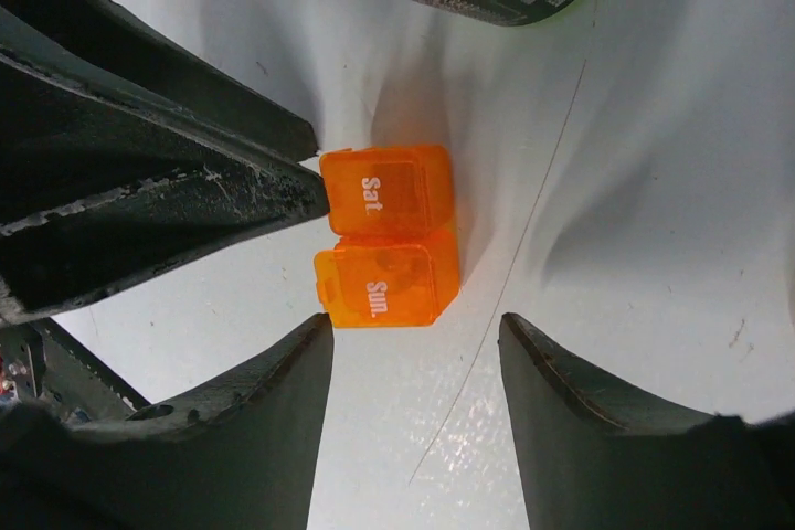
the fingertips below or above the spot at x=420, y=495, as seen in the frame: Above.
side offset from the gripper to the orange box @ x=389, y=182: Left: 0.8 centimeters.
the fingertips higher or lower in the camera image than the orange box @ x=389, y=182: Lower.
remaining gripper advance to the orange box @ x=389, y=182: 3.1 centimeters.
